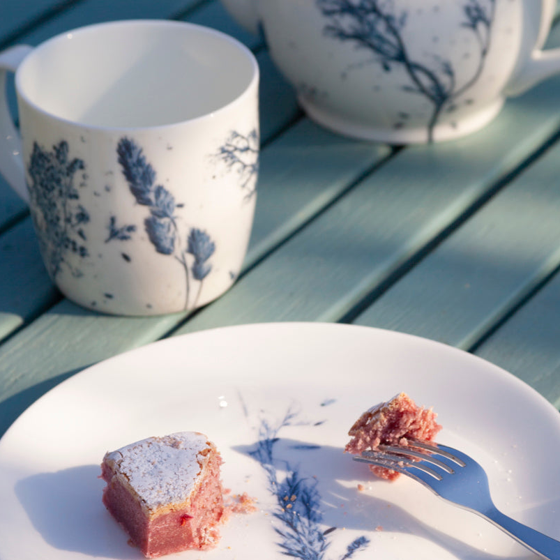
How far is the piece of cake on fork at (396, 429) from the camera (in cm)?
100.4
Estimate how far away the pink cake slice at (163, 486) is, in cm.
97.7
